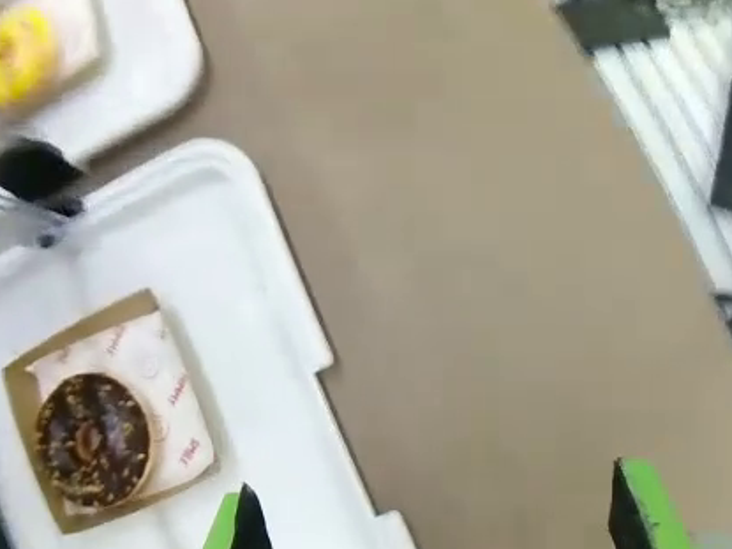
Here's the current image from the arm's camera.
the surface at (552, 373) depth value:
15.4 inches
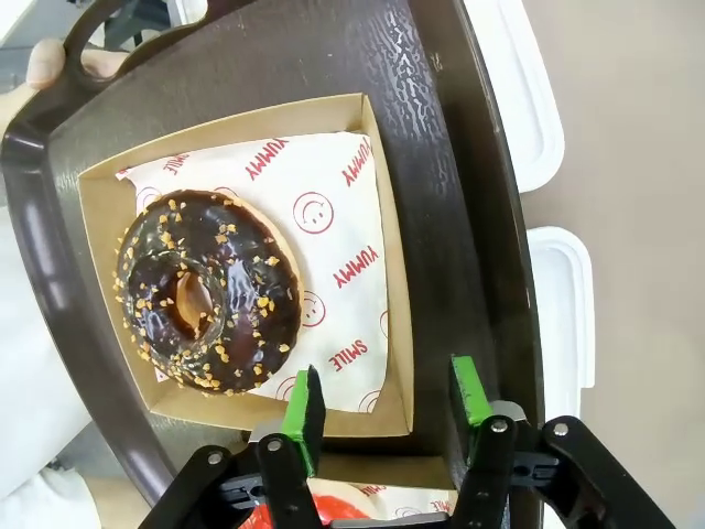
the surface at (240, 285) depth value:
5.5 inches
